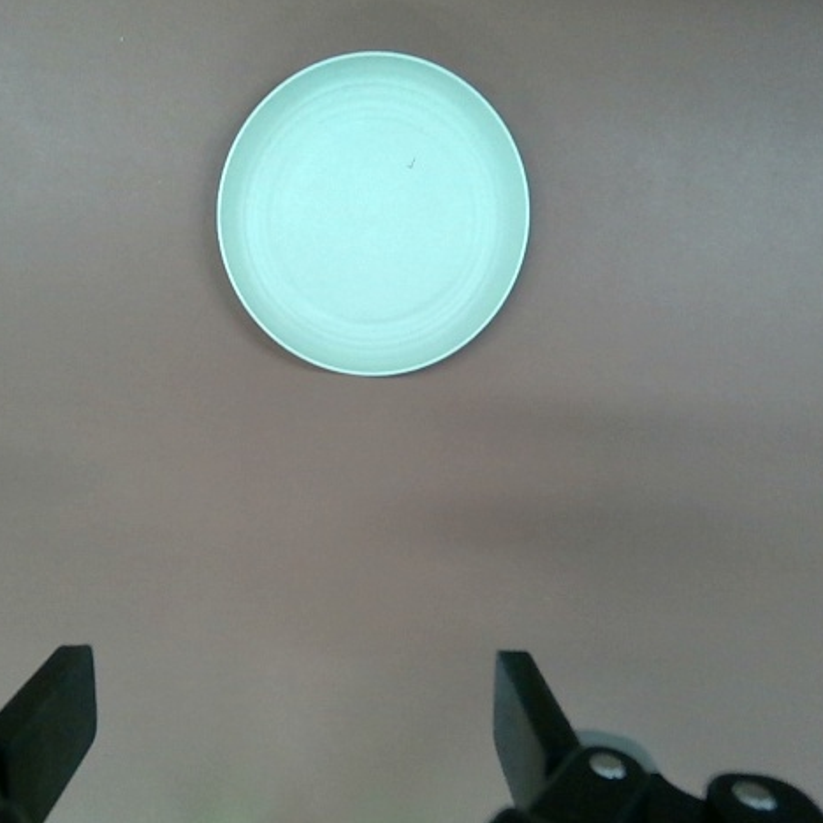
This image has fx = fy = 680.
| width (the mint green plate) (m) | 0.22 |
| camera range to the mint green plate (m) | 0.51 |
